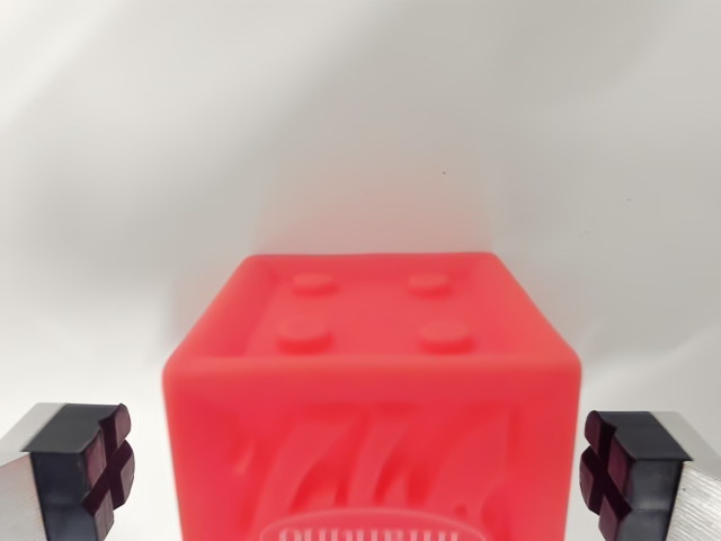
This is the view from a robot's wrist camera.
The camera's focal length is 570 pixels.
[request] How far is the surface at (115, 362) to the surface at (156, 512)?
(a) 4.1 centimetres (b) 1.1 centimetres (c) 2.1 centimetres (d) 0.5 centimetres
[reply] (a)
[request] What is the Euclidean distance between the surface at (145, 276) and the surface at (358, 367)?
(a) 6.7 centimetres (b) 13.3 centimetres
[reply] (a)
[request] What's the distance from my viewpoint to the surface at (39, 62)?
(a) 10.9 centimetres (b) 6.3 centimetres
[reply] (a)
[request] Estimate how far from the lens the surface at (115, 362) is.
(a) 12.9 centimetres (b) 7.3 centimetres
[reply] (a)
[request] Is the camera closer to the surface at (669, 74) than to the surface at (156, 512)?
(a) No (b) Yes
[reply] (b)
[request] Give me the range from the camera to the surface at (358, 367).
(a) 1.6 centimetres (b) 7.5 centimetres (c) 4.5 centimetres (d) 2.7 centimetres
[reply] (b)
